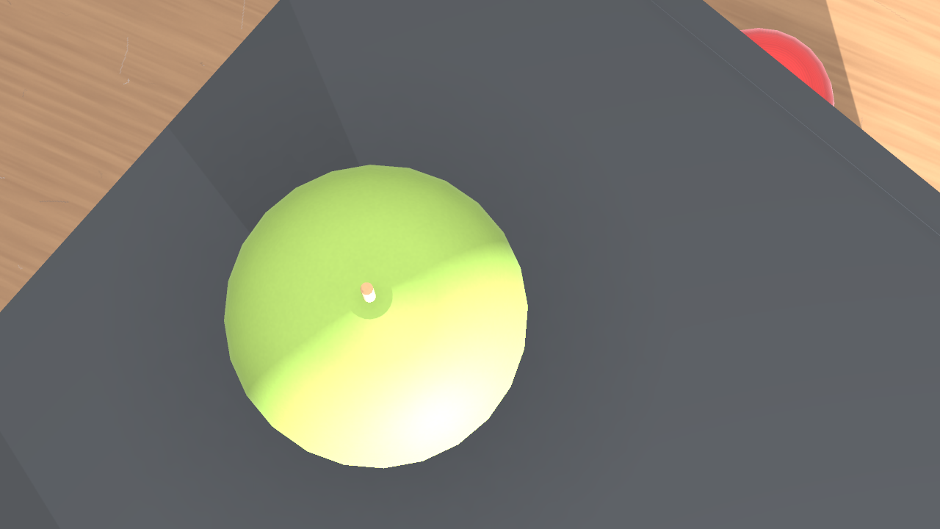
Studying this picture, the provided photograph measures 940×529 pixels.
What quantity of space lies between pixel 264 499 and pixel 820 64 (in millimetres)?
487

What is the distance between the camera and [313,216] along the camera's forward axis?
418 millimetres

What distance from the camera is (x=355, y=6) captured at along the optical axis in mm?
480

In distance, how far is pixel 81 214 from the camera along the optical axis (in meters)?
0.923

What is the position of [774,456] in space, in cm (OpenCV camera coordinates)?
(6.9, 4.3, 46.3)

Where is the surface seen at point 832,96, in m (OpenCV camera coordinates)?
(0.157, -0.073, 0.885)

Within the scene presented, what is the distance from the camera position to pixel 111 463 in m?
0.464

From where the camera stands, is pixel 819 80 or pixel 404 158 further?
pixel 819 80

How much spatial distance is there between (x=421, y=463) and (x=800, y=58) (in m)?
0.459

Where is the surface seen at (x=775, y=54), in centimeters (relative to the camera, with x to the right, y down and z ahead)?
(13.0, -8.9, 87.2)

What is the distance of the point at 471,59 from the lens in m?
0.478

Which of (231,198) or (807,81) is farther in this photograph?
(807,81)

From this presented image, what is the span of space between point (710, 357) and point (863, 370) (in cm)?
3.5

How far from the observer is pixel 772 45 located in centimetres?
87.6

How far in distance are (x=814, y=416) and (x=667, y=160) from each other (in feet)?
0.221

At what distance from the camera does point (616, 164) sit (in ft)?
1.555

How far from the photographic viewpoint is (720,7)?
937 millimetres

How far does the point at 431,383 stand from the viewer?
1.353ft

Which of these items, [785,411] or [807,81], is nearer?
[785,411]

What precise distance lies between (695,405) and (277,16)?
0.133 metres

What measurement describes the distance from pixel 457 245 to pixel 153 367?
90 millimetres
